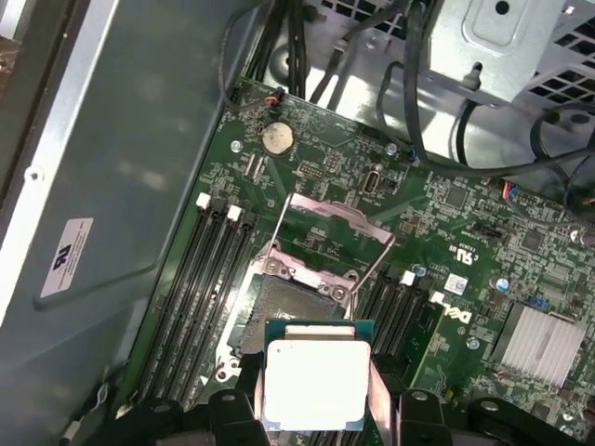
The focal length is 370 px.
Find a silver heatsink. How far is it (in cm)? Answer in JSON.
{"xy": [537, 346], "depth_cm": 23.8}
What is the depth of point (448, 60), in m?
0.158
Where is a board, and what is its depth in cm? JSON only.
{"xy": [456, 228], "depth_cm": 24.4}
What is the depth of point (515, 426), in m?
0.092
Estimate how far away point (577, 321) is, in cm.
24.6
